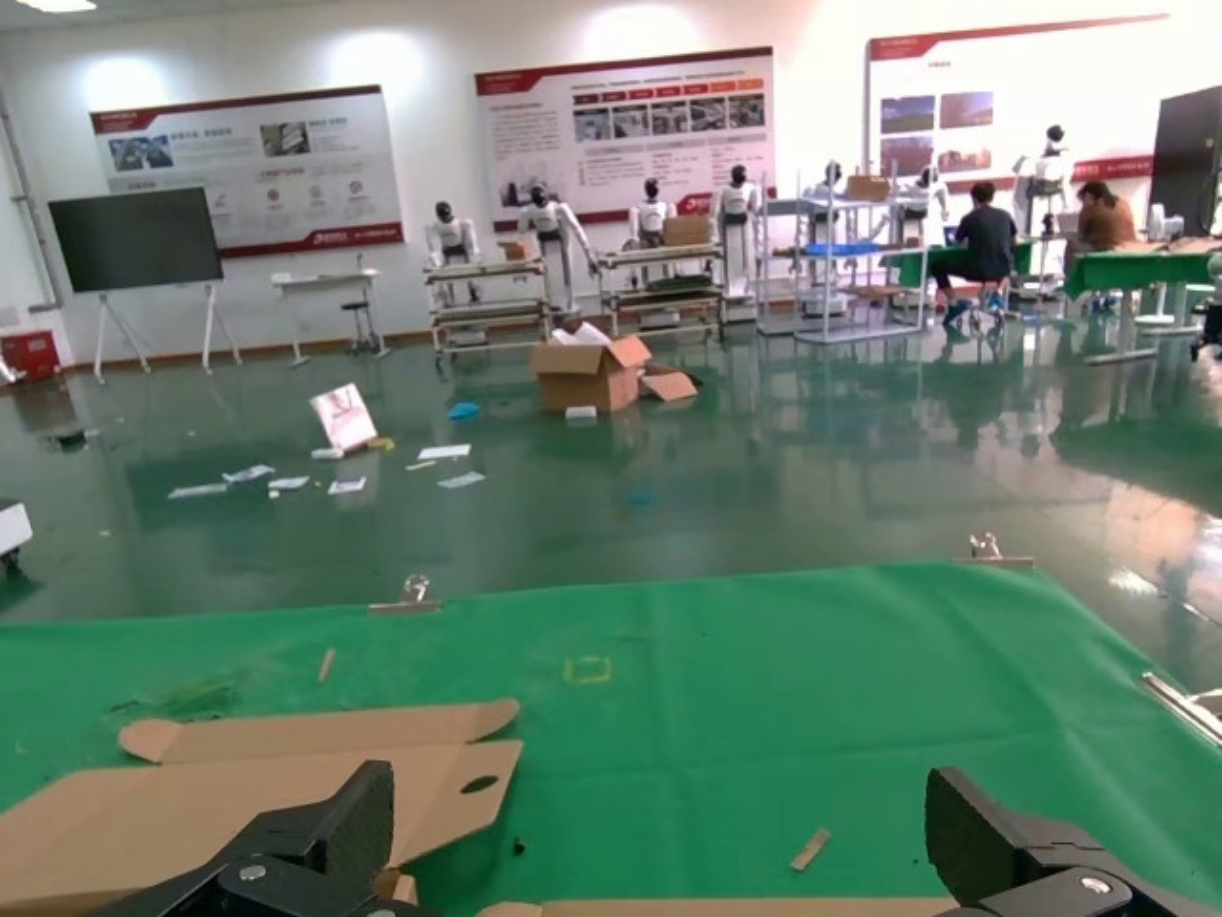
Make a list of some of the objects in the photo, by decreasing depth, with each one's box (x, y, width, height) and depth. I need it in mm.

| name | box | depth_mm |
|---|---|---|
| white desk | [271, 269, 119, 100] | 6510 |
| white humanoid robot | [710, 164, 50, 134] | 6485 |
| white humanoid robot | [628, 178, 48, 105] | 6446 |
| white humanoid robot | [426, 203, 55, 103] | 6385 |
| white humanoid robot | [517, 185, 81, 126] | 6383 |
| white humanoid robot | [1014, 124, 59, 111] | 6268 |
| metal cart | [598, 243, 128, 93] | 6185 |
| black display screen | [50, 187, 173, 105] | 6154 |
| white humanoid robot | [895, 164, 54, 81] | 6084 |
| red box | [0, 331, 61, 49] | 6073 |
| white desk | [0, 497, 32, 72] | 2628 |
| open brown cardboard box | [0, 699, 523, 216] | 448 |

